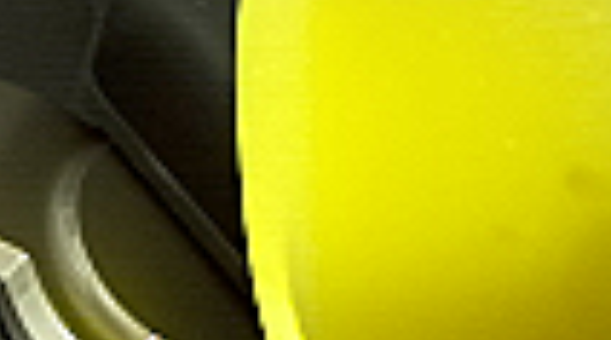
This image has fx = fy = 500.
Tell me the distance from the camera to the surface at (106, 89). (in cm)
Roughly 20.3 cm.
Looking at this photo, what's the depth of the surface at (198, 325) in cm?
Roughly 18.5 cm.
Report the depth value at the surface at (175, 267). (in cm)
Roughly 19.1 cm.
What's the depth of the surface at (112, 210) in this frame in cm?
Its depth is about 18.7 cm.
